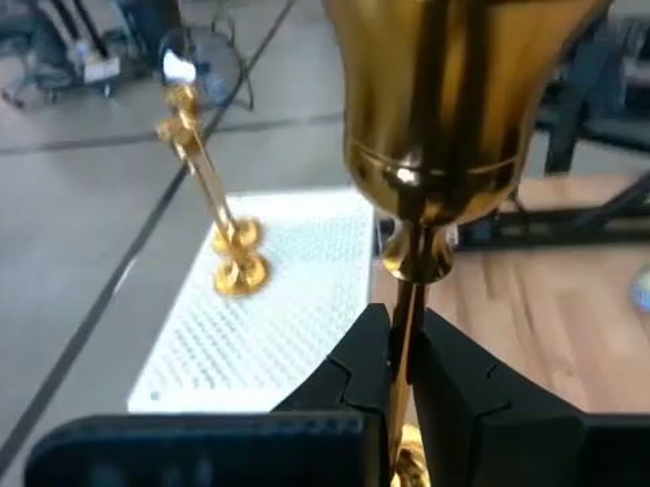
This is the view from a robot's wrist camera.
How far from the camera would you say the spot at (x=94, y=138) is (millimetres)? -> 3470 mm
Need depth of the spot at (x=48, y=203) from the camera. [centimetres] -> 296.5 cm
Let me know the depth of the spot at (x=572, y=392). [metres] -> 0.479 m
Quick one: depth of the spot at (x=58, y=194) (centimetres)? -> 302.3 cm
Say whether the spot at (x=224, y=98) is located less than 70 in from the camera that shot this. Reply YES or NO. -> NO
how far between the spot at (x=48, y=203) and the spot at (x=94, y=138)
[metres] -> 0.741 m
